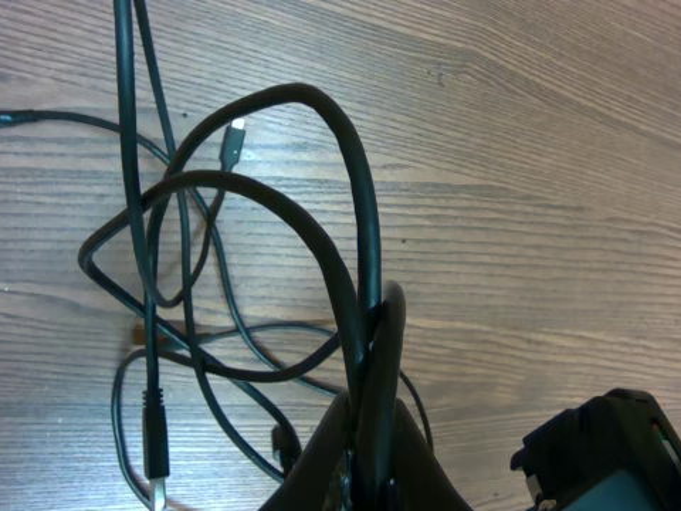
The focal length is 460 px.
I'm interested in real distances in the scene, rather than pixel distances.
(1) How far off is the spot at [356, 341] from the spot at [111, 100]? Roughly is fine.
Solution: 28 cm
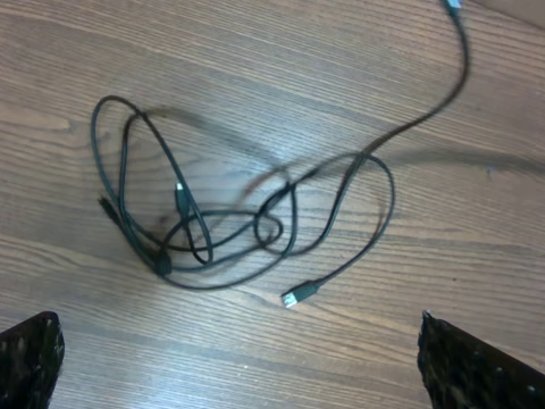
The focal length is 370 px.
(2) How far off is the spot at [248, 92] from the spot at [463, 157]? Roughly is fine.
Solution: 26 cm
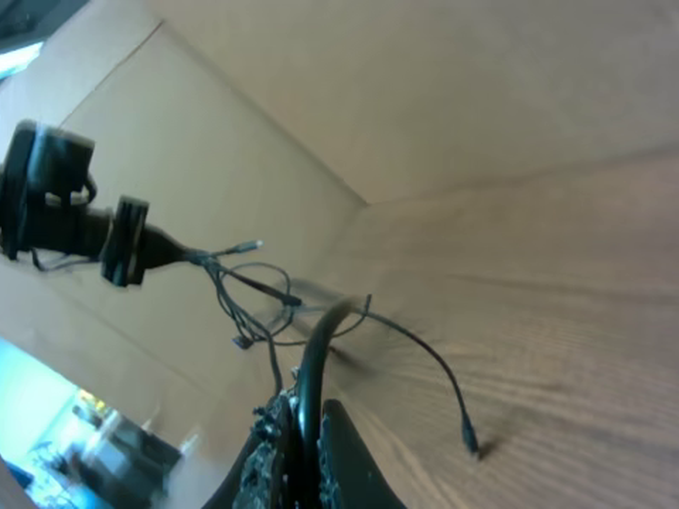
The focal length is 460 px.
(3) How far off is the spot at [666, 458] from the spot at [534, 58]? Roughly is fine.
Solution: 35 cm
